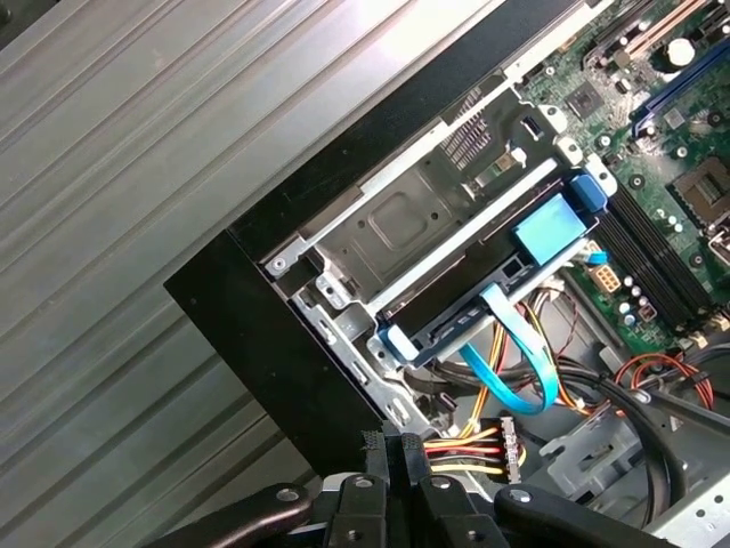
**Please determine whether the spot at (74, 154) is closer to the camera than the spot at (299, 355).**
No

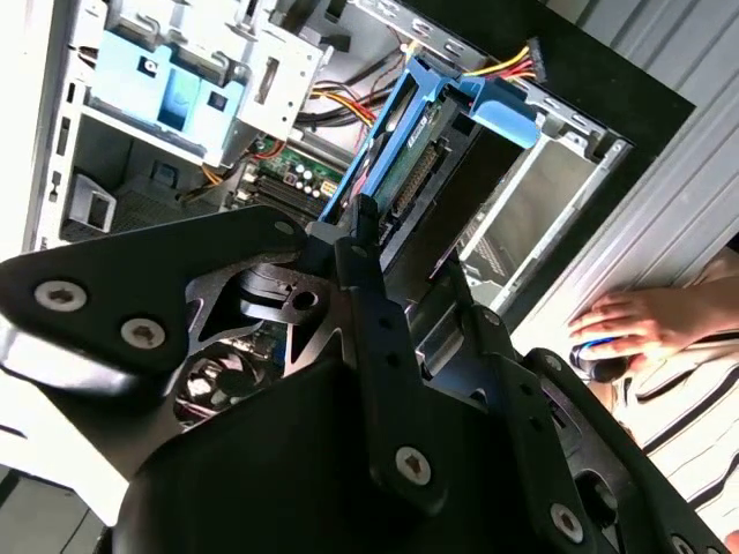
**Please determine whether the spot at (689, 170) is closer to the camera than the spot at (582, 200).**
No

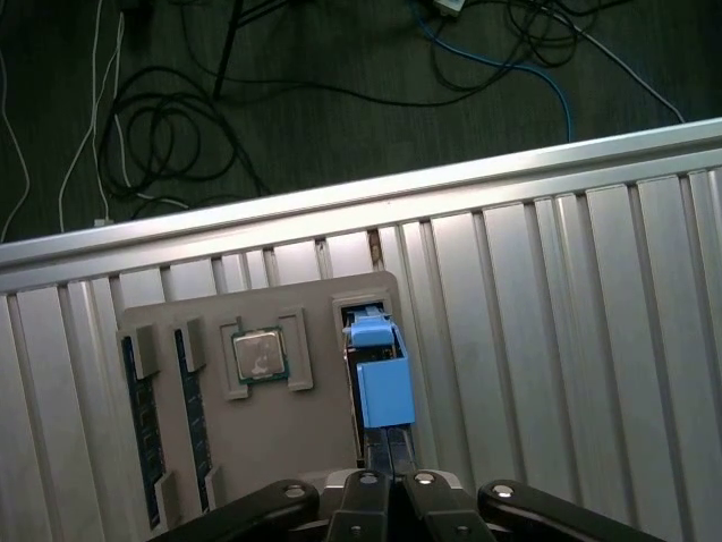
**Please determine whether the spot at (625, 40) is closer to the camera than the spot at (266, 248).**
No

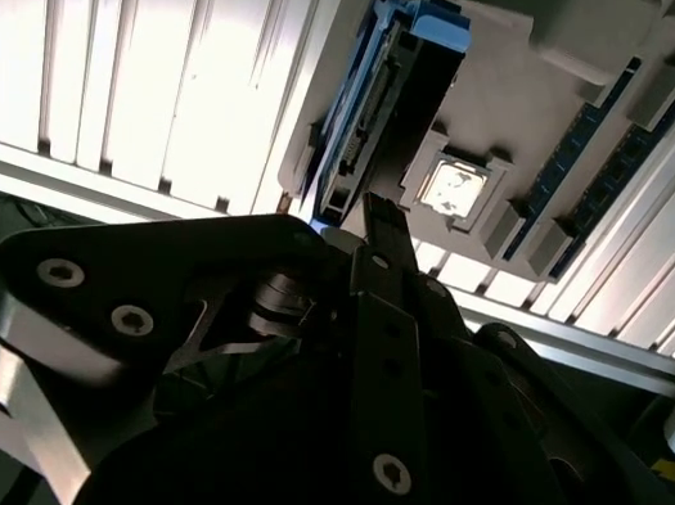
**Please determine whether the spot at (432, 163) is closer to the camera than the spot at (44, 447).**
No

